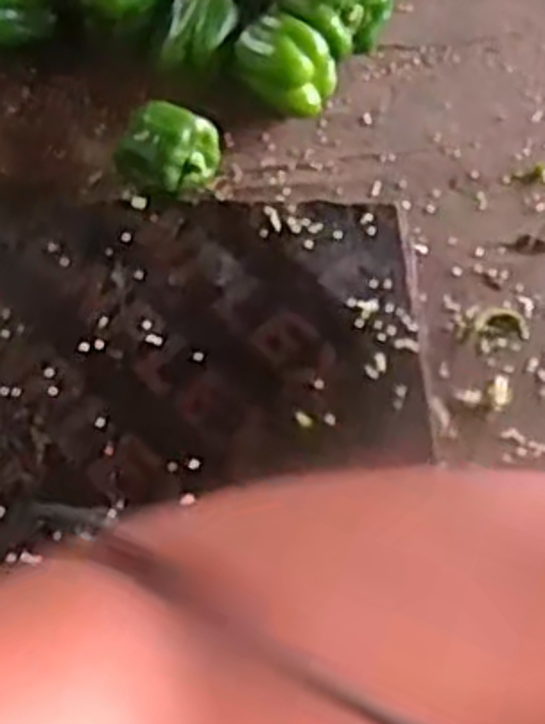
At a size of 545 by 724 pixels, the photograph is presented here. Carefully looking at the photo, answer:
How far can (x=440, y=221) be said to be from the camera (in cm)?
70.7

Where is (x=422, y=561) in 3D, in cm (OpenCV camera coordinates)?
(3.6, 4.8, 27.5)

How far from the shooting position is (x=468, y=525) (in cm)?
28.0

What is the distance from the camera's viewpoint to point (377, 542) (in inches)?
10.89

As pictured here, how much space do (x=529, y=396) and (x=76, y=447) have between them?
0.26m

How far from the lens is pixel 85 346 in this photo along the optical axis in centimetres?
65.5

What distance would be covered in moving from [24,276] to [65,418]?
9.9 centimetres

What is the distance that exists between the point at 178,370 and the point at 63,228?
13.1 centimetres

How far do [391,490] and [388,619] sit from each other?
32 mm

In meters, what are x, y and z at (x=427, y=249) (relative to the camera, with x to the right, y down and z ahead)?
(0.096, -0.070, 0.693)

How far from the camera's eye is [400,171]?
0.73m

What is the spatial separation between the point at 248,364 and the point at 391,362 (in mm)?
83

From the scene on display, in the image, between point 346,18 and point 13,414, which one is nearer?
point 13,414

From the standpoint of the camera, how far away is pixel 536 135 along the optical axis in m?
0.74

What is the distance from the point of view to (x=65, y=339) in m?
0.66

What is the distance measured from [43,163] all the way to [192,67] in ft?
0.40

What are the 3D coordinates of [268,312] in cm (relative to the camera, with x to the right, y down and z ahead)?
(-0.3, -3.0, 66.6)

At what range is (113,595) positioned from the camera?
0.904ft

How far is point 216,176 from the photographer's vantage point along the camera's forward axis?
72.8cm
